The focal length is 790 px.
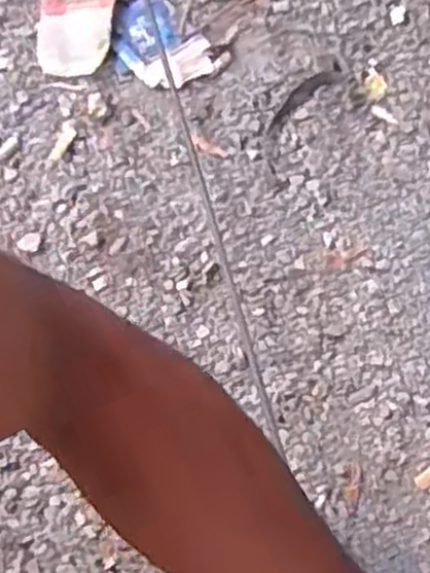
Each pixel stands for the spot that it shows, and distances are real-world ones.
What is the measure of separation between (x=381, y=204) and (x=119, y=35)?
1.010ft

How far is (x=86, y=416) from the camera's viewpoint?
32.4 cm

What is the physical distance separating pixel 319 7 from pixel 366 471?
18.60 inches

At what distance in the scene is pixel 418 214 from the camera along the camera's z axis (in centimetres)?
70.2

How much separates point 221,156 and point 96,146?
0.385ft

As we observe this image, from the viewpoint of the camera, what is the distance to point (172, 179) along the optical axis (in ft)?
2.389

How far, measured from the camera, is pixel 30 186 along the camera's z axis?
0.735 metres

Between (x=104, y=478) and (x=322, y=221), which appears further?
(x=322, y=221)

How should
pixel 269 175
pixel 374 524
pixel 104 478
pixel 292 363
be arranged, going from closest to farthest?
pixel 104 478 → pixel 374 524 → pixel 292 363 → pixel 269 175

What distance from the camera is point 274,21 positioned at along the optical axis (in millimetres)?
804

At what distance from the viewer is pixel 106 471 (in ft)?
1.095

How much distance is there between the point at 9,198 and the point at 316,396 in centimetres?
33.2

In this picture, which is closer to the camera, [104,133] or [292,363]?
[292,363]

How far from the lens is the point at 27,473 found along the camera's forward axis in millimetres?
621

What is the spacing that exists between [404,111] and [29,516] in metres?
0.491

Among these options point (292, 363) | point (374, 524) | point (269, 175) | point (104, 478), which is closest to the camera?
point (104, 478)

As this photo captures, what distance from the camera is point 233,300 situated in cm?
67.2

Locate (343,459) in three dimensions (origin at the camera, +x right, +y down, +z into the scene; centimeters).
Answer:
(10.0, 13.5, 61.0)

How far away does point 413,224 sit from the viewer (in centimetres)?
69.8

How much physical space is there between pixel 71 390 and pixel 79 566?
31.9cm

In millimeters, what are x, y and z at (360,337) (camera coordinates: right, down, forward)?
(121, 43, 650)

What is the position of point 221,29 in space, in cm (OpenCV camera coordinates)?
(0.7, -25.8, 80.2)

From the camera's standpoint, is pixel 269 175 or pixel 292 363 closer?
pixel 292 363
